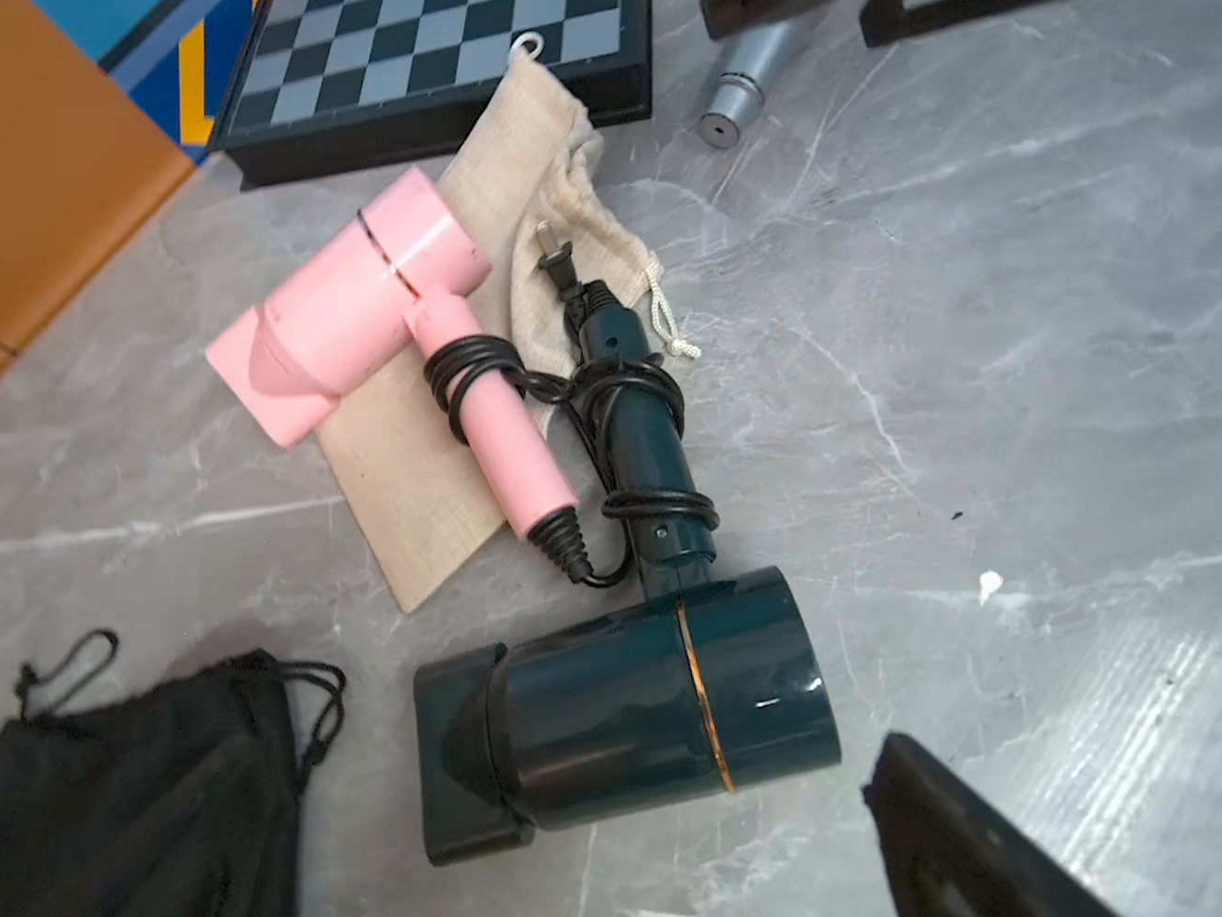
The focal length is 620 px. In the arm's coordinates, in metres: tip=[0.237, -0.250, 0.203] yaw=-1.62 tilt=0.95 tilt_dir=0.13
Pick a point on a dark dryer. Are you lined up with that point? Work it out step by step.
Dark dryer: pixel (644, 699)
Where the gripper would land if lowered straight down: (665, 758)
Offset right in the picture ≈ -0.006 m
Offset up in the picture ≈ 0.017 m
Picture right, in the arm's axes = (cos(yaw), sin(yaw)) = (cos(-1.62), sin(-1.62)) = (-0.049, -0.999)
Picture up, in the arm's axes = (-sin(yaw), cos(yaw)) = (0.999, -0.049)
Move = offset right · picture right + offset up · picture up = -0.006 · (-0.049, -0.999) + 0.017 · (0.999, -0.049) = (0.017, 0.005) m
Goal = tip + move = (0.237, -0.250) + (0.017, 0.005) = (0.254, -0.245) m
Distance to move = √(0.017² + 0.005²) = 0.018 m
Lined up (within 0.02 m)? 0.018 < 0.02, so yes
